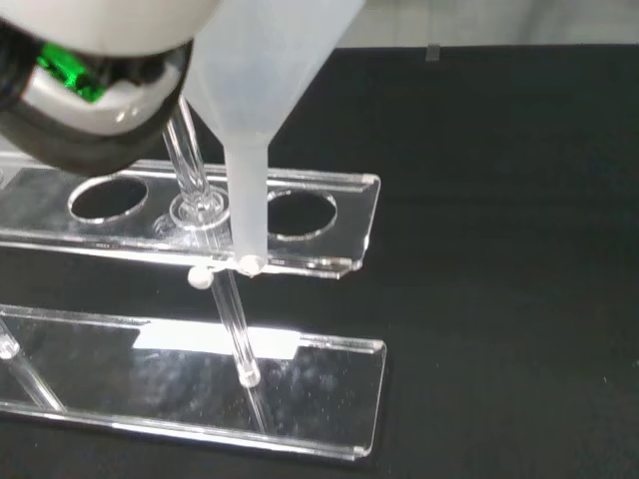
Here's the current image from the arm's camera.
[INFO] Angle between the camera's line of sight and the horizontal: 43°
